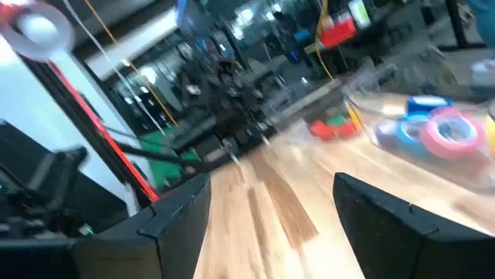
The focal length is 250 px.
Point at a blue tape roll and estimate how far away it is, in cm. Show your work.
Pixel: (413, 123)
Edges: (412, 116), (413, 155)
Size in the image = sqrt((413 - 412)^2 + (155 - 116)^2) = 39 px
Actual size: about 5.9 cm
Distance = focal length * actual size / size in the image = 250 * 5.9 / 39 = 37.8 cm
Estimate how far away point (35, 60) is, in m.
0.552
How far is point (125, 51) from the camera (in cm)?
355.5
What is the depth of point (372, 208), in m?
0.079
